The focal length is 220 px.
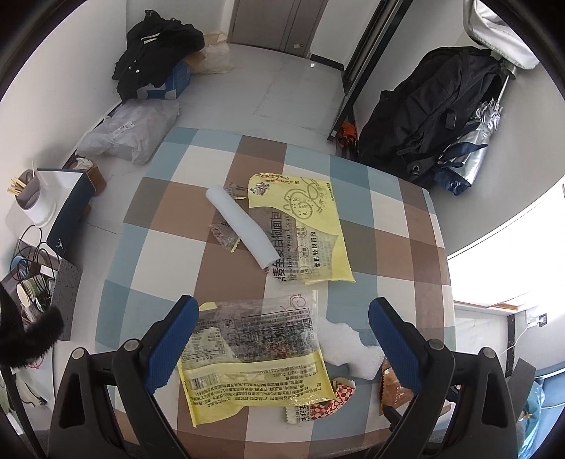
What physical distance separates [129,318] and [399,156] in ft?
1.640

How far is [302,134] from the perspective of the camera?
98.6cm

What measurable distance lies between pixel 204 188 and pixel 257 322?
15.4cm

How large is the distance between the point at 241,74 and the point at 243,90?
286mm

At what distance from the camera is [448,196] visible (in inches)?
14.49

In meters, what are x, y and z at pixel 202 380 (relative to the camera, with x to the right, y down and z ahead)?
(-0.065, 0.115, 0.144)

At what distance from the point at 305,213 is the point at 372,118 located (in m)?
0.501

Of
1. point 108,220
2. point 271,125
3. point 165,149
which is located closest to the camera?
point 165,149

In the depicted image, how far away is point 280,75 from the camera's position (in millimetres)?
1282

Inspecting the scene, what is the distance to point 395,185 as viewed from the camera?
312 mm

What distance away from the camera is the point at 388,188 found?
0.995 ft

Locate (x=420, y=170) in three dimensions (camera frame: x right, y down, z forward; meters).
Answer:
(0.281, -0.141, 0.357)

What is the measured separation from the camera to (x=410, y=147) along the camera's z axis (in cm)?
35.0

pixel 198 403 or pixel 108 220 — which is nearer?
pixel 198 403

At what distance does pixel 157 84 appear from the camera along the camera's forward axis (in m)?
0.681

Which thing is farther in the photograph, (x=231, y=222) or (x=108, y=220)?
(x=108, y=220)

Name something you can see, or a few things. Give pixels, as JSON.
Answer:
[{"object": "overexposed white window band", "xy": [509, 247]}]

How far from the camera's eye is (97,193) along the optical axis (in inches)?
23.33
